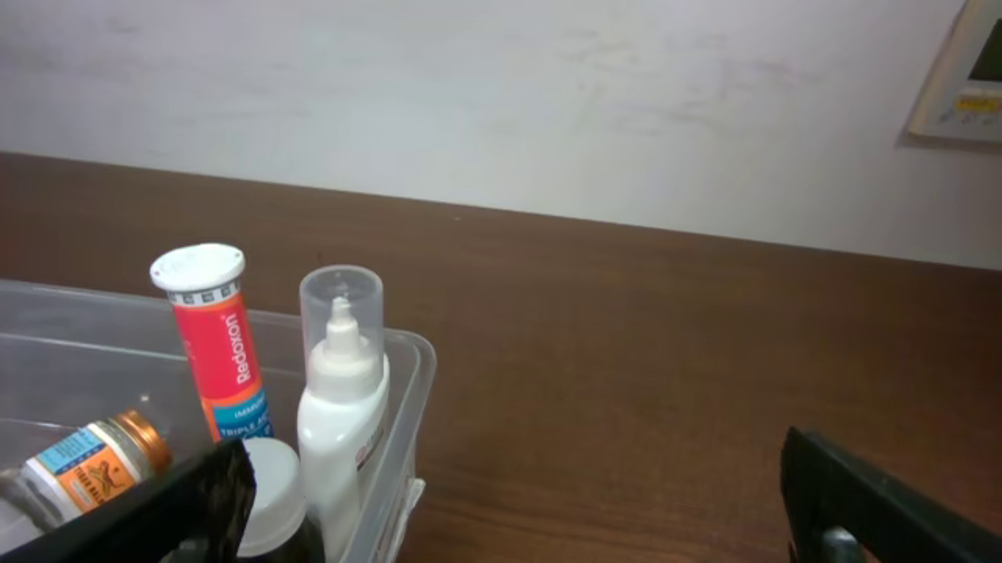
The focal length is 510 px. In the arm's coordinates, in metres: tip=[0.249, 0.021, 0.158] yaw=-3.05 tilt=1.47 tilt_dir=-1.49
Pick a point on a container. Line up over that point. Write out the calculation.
Container: pixel (91, 349)
Spot straight below the gripper: below the image
Gap right in the image: about -0.209 m
Gap up in the image: about 0.148 m
Image right, in the arm's axes = (cos(yaw), sin(yaw)) = (cos(-3.05), sin(-3.05)) = (-0.996, -0.091)
Image up, in the arm's axes = (-sin(yaw), cos(yaw)) = (0.091, -0.996)
Move = gap right * image right + gap up * image up = -0.209 * (-0.996, -0.091) + 0.148 * (0.091, -0.996) = (0.222, -0.128) m
Target = tip + move = (0.249, 0.021) + (0.222, -0.128) = (0.471, -0.107) m
Distance to move = sqrt(0.222^2 + (-0.128)^2) = 0.256 m
Lined up to begin with (within 0.02 m)? 0.256 >= 0.02, so no
